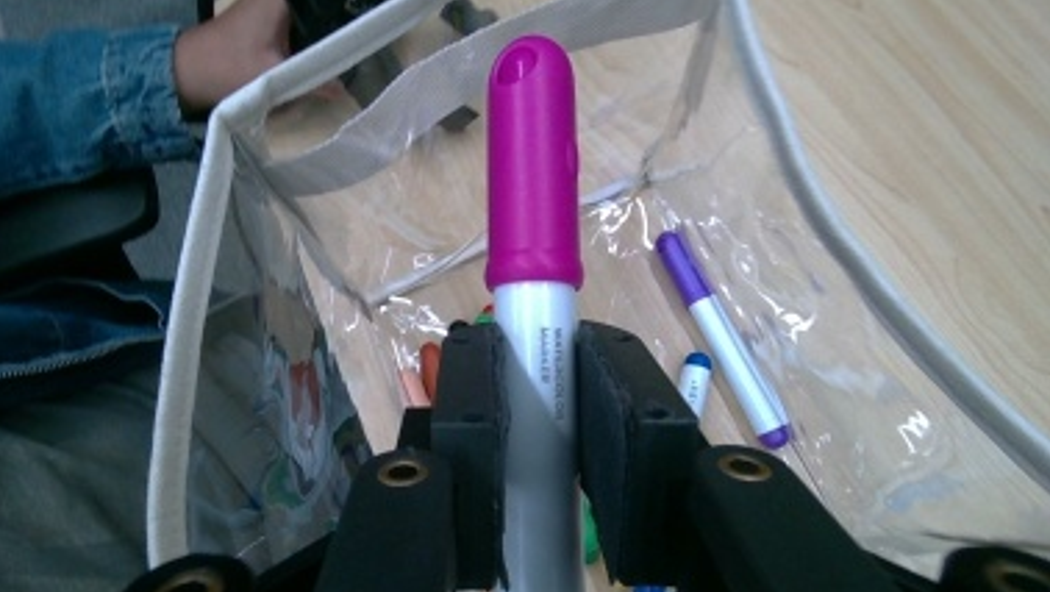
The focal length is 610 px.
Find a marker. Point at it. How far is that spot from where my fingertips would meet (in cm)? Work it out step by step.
Where the fingertips would meet: at (532, 363), depth ≈ 11.2 cm
Marker: at (756, 398), depth ≈ 32.3 cm
Forward = object depth − fingertip depth = 32.3 − 11.2 = 21.1 cm
Right of the fingertips ≈ 13.7 cm
Down from the fingertips ≈ 3.2 cm
Straight-line distance = √(forward² + right² + down²) = √(21.1² + 13.7² + 3.2²) = 25.4 cm
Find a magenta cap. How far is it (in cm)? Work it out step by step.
Location: (531, 248)
Edges: (490, 162), (576, 162)
Size in the image = 576 − 490 = 86 px
Real size ≈ 1.7 cm
Depth = focal length × real size ÷ size in the image = 610 × 1.7 ÷ 86 = 12.1 cm
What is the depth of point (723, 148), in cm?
38.5
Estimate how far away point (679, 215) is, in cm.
37.4
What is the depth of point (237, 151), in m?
0.186
